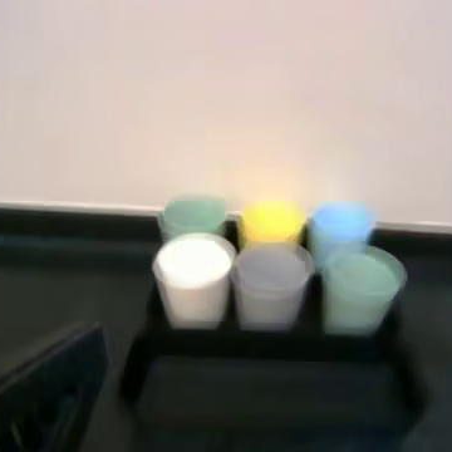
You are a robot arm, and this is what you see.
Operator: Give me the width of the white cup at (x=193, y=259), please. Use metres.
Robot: ~0.07 metres
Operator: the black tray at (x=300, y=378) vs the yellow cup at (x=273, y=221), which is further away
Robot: the yellow cup
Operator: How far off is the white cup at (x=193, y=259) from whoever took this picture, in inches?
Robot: ~17 inches
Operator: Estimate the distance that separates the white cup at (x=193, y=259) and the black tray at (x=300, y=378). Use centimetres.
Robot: ~17 centimetres
